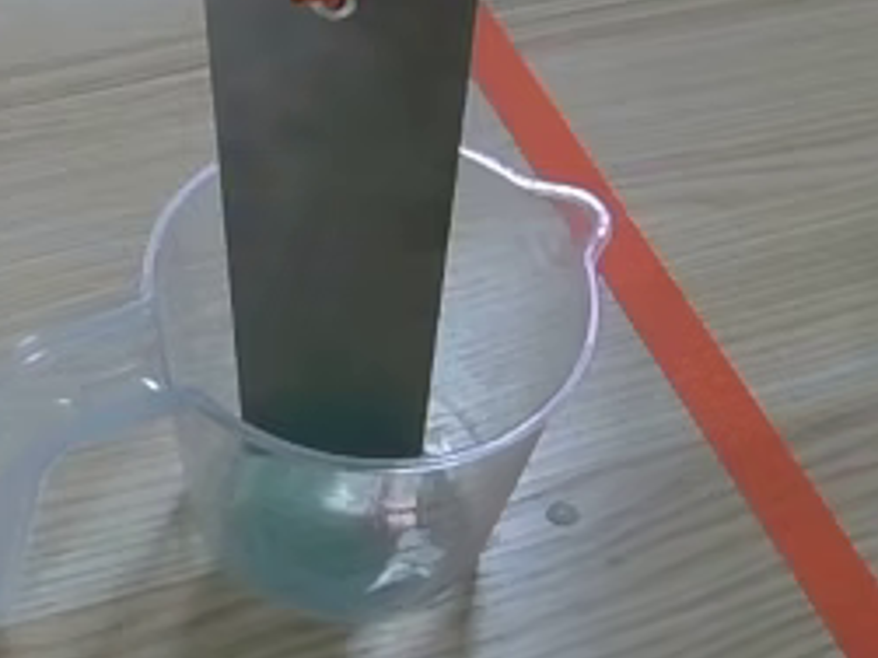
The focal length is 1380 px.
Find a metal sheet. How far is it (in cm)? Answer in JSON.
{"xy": [341, 113], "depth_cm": 22.3}
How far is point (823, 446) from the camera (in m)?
0.370
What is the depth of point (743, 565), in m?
0.346
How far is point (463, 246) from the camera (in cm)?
31.7
